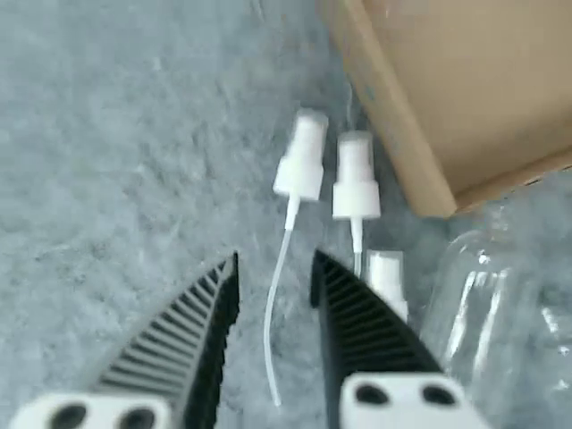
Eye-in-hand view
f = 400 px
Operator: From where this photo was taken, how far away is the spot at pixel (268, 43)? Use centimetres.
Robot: Somewhere near 20.7 cm.
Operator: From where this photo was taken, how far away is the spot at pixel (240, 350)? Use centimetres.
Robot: Somewhere near 20.7 cm.
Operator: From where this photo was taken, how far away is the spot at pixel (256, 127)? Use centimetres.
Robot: Somewhere near 20.8 cm.
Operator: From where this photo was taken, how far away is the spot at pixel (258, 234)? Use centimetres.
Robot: Somewhere near 20.7 cm.
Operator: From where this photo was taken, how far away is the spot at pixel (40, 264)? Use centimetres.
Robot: Somewhere near 22.1 cm.
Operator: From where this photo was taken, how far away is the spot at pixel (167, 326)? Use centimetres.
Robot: Somewhere near 9.7 cm.
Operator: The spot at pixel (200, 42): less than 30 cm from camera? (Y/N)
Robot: Y
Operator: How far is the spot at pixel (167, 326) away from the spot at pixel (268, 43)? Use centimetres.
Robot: Close to 16.1 cm.
